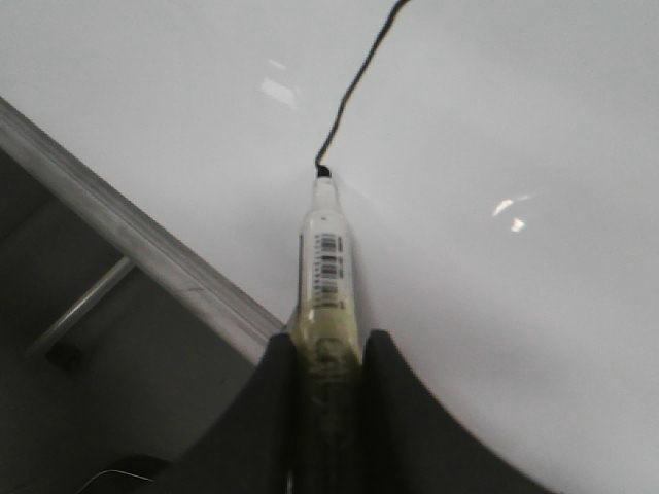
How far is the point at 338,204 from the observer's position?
0.157 m

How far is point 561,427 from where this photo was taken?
0.147m

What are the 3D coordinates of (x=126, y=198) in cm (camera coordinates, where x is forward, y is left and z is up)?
(20.8, 8.5, 1.6)

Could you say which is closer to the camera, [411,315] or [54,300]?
[411,315]

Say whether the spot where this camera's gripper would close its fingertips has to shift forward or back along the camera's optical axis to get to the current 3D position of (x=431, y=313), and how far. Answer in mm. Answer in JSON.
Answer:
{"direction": "forward", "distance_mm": 41}

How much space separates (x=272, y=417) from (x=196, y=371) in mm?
1040

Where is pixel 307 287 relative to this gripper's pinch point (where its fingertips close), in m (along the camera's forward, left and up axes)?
(0.009, 0.007, 0.019)

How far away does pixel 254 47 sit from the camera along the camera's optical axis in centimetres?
17.1

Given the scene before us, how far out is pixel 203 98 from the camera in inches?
7.24

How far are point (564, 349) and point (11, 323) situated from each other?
1.265 meters

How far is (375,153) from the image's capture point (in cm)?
15.8

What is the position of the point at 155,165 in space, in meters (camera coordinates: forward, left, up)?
(0.199, 0.070, 0.028)

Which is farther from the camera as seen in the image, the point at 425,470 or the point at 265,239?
the point at 265,239

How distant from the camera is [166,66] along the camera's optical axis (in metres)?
0.189

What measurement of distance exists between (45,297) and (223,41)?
1.163 metres

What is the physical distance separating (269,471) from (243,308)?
0.126m

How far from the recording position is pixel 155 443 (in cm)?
100.5

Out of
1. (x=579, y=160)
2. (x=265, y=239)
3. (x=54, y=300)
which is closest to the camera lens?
(x=579, y=160)

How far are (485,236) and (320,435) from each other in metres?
0.076

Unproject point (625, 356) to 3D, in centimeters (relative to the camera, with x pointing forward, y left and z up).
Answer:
(13.7, -7.8, -3.2)

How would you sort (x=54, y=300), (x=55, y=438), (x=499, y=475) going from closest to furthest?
(x=499, y=475) → (x=55, y=438) → (x=54, y=300)

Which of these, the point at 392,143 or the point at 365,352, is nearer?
the point at 365,352

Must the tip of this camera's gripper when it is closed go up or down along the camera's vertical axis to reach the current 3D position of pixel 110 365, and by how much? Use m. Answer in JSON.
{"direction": "down", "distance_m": 0.243}

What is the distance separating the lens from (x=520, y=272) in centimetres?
14.5

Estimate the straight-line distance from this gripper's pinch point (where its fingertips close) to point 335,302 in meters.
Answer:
0.017

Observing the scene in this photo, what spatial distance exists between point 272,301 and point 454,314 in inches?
2.61

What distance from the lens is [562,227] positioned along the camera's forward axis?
138 millimetres
